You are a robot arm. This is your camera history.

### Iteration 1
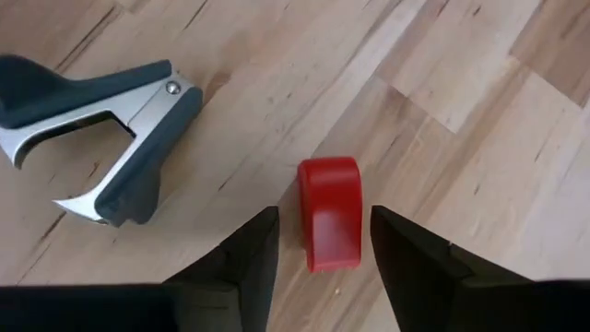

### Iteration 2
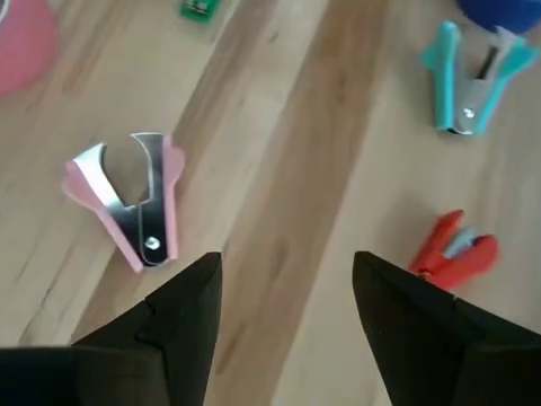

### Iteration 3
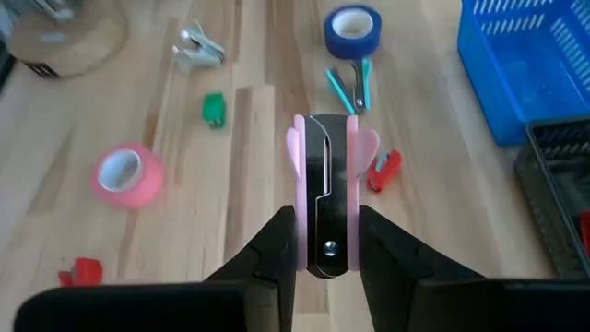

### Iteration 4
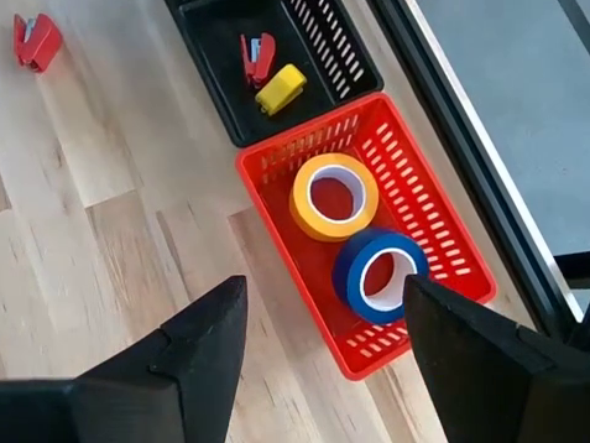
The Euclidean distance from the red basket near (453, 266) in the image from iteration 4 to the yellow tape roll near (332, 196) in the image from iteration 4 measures 3.9 inches.
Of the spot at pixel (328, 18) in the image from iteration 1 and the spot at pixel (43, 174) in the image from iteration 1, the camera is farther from the spot at pixel (328, 18) in the image from iteration 1.
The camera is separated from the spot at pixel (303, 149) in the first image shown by 4.7 inches.
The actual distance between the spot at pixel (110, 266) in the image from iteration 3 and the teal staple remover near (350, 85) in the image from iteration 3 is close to 11.5 inches.
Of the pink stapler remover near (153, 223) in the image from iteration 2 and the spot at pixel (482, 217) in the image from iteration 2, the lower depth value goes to the pink stapler remover near (153, 223) in the image from iteration 2.
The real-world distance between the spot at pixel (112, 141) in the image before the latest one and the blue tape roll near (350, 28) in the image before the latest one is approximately 11.6 inches.
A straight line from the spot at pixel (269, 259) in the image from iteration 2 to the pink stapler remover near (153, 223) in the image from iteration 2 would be 2.2 inches long.
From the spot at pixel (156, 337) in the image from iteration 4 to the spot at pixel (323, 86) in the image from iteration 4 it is 11.3 inches.
